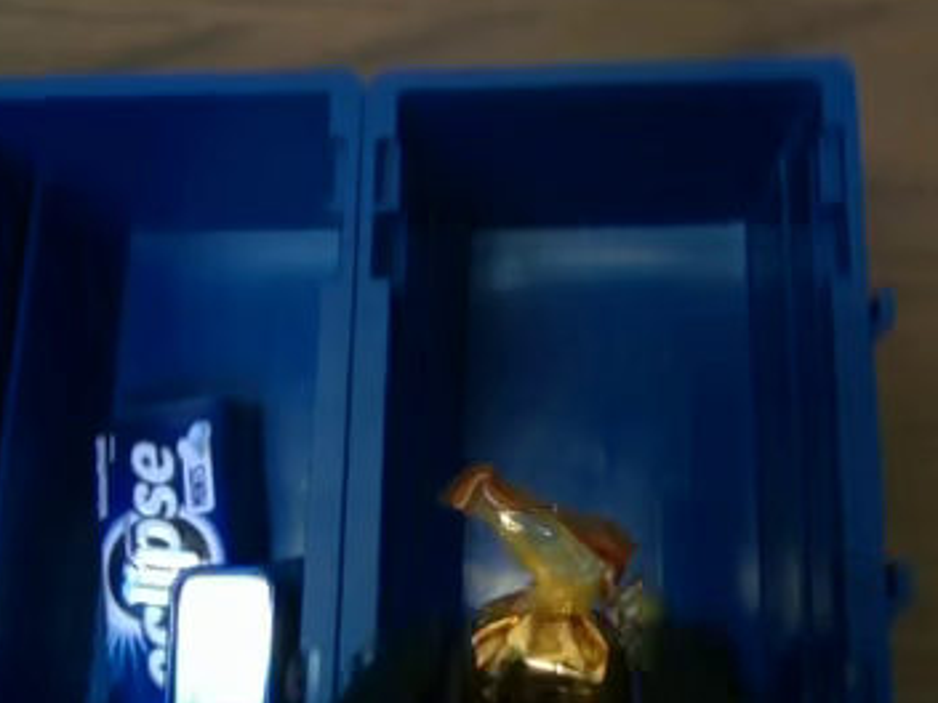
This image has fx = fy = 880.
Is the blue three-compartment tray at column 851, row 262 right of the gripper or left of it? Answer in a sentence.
Compared with the jaws, the blue three-compartment tray at column 851, row 262 is off to the right.

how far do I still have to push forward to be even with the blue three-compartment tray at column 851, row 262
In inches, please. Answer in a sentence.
Along the tool axis, the blue three-compartment tray at column 851, row 262 sits beyond the tool tip by 3.4 inches.

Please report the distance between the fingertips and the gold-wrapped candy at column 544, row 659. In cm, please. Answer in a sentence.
The distance separating the gold-wrapped candy at column 544, row 659 from the fingertips is 1.6 centimeters.

